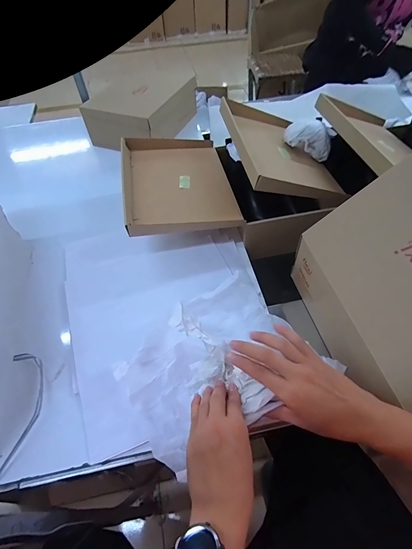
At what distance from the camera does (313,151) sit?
30.60 inches

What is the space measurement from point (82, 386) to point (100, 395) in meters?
0.038

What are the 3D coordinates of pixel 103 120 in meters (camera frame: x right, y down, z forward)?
(-0.330, -0.494, 0.965)

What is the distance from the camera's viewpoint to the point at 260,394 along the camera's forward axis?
0.441m

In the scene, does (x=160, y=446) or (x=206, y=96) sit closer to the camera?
(x=160, y=446)

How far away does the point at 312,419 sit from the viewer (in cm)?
38.9

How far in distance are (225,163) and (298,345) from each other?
1.888ft

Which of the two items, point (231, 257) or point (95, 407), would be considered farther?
point (231, 257)

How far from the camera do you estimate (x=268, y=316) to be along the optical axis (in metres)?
0.578

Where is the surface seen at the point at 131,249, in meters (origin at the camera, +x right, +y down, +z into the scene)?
(-0.188, -0.063, 0.759)

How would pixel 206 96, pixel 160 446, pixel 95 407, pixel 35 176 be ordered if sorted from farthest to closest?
pixel 206 96, pixel 35 176, pixel 95 407, pixel 160 446

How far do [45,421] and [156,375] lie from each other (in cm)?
19.7

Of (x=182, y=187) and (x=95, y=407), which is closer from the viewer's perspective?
(x=95, y=407)

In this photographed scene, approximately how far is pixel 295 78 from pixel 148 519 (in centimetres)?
252.1

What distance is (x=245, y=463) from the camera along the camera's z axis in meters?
0.355

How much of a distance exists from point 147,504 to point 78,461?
81.4 centimetres

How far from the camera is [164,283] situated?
0.685m

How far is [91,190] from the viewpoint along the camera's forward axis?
114.5 cm

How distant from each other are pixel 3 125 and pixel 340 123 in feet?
4.482

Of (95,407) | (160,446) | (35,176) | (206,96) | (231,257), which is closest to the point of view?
(160,446)

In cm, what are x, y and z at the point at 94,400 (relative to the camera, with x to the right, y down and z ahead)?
(-19.6, 22.1, 52.6)

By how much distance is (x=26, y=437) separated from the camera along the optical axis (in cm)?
49.1

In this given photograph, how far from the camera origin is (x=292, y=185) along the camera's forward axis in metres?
0.621
